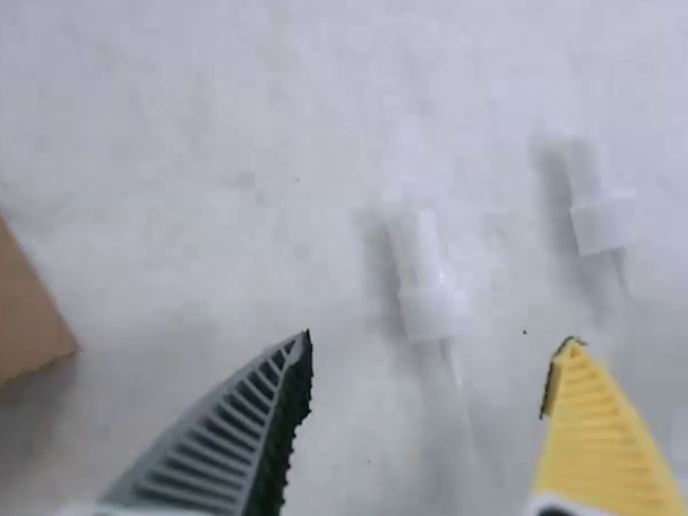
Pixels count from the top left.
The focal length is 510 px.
(1) How far is point <165, 49> from where the picture was taken, in cm? Answer in a sentence.
Solution: The distance between the lens and point <165, 49> is 17.0 cm.
(2) How far is point <579, 65> from where the picture was taken, in cm? Answer in a sentence.
Solution: The distance between the lens and point <579, 65> is 19.9 cm.
(3) How far is point <570, 192> from where the picture was taken, in cm? Answer in a sentence.
Solution: The distance between the lens and point <570, 192> is 19.5 cm.
